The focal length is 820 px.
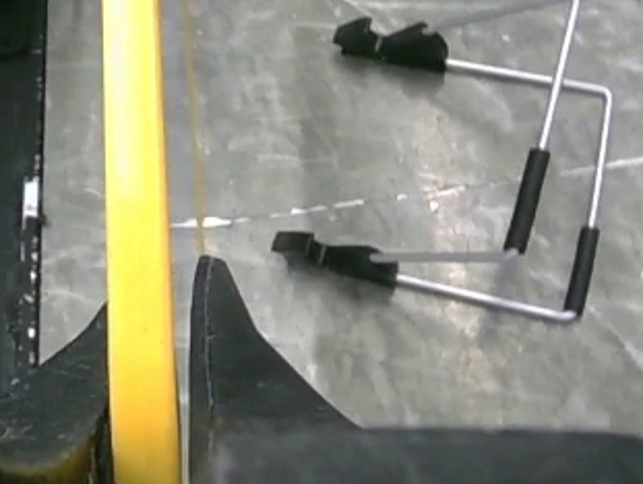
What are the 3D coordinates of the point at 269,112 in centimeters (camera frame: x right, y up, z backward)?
(-3.5, 8.7, -54.3)

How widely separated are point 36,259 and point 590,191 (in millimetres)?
349

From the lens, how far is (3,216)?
533 millimetres

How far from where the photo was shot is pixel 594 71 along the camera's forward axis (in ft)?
1.74

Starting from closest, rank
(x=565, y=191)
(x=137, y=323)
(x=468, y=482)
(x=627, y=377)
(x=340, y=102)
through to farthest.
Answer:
(x=468, y=482) → (x=137, y=323) → (x=627, y=377) → (x=565, y=191) → (x=340, y=102)

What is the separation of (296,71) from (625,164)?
21.3 centimetres

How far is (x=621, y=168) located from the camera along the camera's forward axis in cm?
50.8

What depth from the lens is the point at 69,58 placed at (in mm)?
575

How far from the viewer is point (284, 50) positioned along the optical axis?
1.831 ft

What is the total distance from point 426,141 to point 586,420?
186 mm

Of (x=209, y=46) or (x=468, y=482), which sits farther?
(x=209, y=46)

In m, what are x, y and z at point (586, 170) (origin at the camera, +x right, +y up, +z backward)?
(0.157, 0.044, -0.509)

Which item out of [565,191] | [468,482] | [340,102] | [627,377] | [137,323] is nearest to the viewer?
[468,482]

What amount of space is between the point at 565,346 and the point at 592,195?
0.09m

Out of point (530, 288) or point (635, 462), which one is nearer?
point (635, 462)

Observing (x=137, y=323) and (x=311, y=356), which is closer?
(x=137, y=323)

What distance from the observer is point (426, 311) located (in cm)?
48.8

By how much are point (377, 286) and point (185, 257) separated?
4.76 inches

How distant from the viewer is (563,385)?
46.8 centimetres

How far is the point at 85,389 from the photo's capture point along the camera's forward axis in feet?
0.29

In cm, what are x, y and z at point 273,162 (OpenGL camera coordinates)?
(-3.2, 5.2, -53.0)

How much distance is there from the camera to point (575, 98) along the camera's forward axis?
52.6 cm

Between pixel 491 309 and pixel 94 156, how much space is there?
0.906 feet
